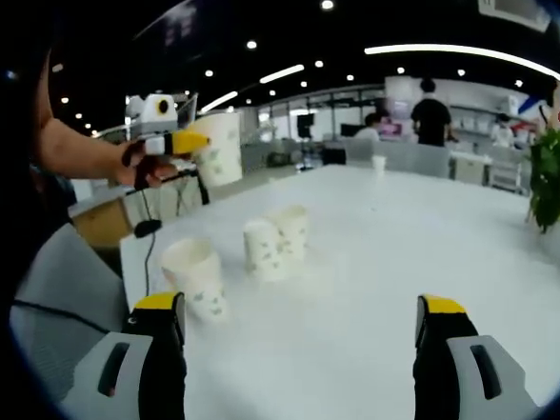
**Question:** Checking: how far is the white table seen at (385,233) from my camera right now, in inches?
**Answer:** 15.4 in.

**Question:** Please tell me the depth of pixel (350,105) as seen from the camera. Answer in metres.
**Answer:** 4.683 m.

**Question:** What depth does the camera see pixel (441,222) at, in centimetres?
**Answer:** 39.0 cm.

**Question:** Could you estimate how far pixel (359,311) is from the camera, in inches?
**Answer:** 8.7 in.

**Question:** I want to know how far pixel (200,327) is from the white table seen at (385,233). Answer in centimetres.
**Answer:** 38.7 cm.

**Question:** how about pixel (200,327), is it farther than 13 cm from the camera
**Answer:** Yes.

